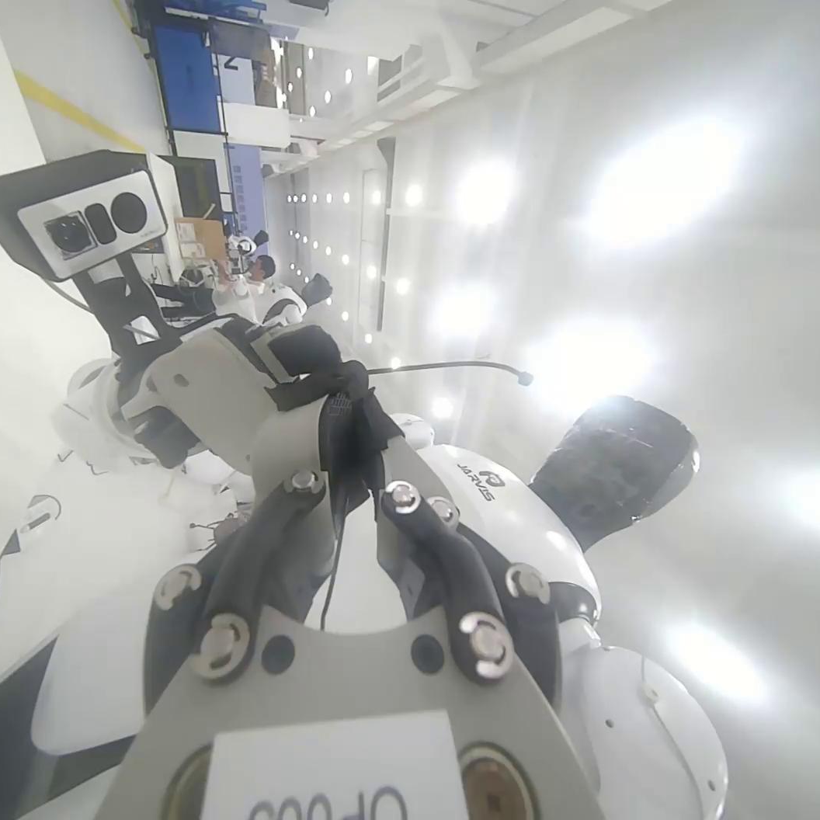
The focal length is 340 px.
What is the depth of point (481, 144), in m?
3.020
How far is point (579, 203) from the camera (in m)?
2.217
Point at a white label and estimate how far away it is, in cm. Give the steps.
Position in the image: (392, 767)
Endpoints: (211, 765), (457, 765)
Apparent size = 457 - 211 = 246 px
True size ≈ 3.5 cm
Distance = focal length * true size / apparent size = 340 * 3.5 / 246 = 4.8 cm
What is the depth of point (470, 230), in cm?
328.8
